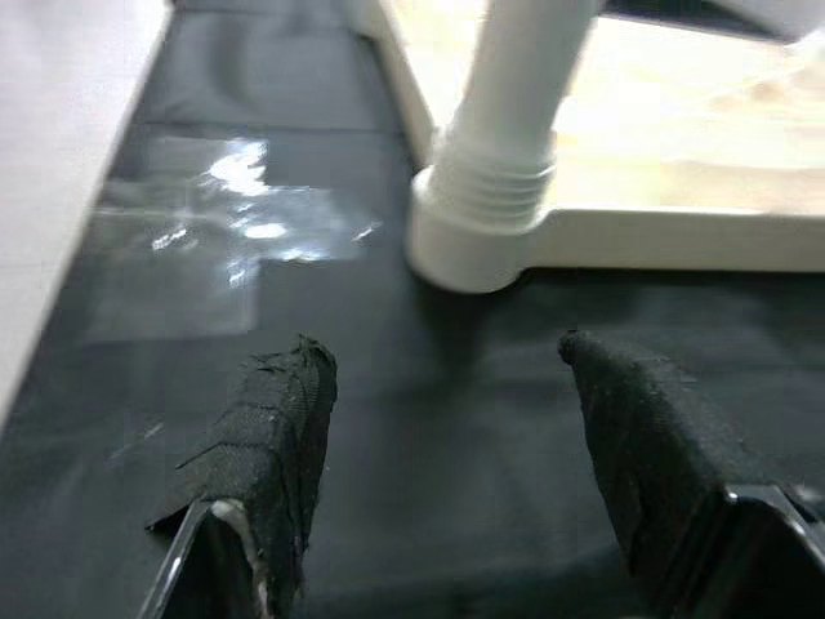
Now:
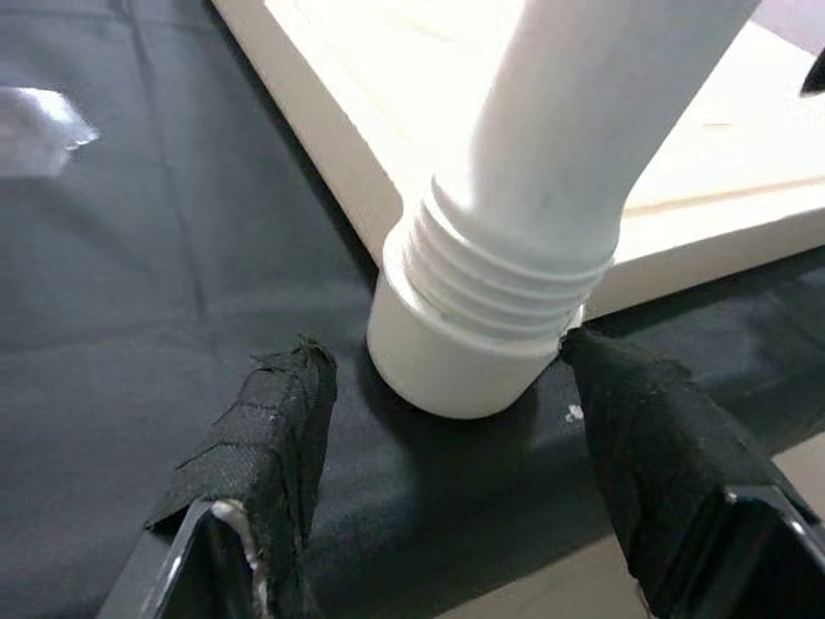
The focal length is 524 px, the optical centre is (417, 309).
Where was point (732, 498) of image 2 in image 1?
on the gripper
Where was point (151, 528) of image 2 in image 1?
on the gripper
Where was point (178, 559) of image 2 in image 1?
on the gripper
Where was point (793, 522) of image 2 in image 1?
on the gripper
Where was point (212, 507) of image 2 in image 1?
on the gripper
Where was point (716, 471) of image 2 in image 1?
on the gripper
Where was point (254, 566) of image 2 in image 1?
on the gripper
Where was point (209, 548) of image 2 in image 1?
on the gripper
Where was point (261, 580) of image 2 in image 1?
on the gripper
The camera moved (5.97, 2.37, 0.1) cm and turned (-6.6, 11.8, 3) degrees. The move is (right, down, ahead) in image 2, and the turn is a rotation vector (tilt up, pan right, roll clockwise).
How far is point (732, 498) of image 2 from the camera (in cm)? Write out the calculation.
In image 1: it moves with the camera, so can't triangulate
Estimated depth ≈ 5.9 cm
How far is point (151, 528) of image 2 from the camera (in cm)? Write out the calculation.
In image 1: it moves with the camera, so can't triangulate
Estimated depth ≈ 5.9 cm
